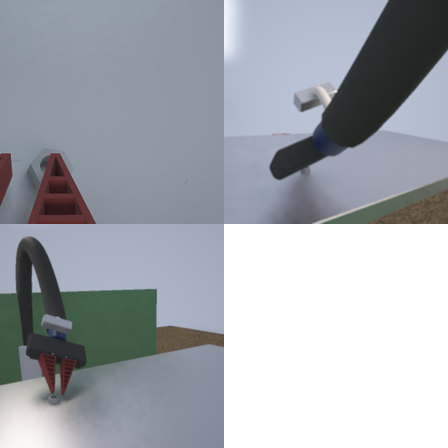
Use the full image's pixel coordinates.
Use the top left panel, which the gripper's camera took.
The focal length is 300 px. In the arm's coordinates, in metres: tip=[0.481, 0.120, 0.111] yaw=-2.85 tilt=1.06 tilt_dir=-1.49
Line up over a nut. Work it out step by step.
Nut: at (43, 158)
Where the gripper would land if it went straight down: (25, 179)
Error right in the image ≈ 0.007 m
Error up in the image ≈ 0.008 m
Image right, in the arm's axes = (cos(yaw), sin(yaw)) = (cos(-2.85), sin(-2.85)) = (-0.958, -0.287)
Image up, in the arm's axes = (-sin(yaw), cos(yaw)) = (0.287, -0.958)
Move = error right × image right + error up × image up = 0.007 × (-0.958, -0.287) + 0.008 × (0.287, -0.958) = (-0.004, -0.010) m
Target = tip + move = (0.481, 0.120) + (-0.004, -0.010) = (0.477, 0.110) m
Distance to move = √((-0.004)² + (-0.010)²) = 0.011 m
Lined up to begin with (within 0.02 m)? 0.011 < 0.02, so yes
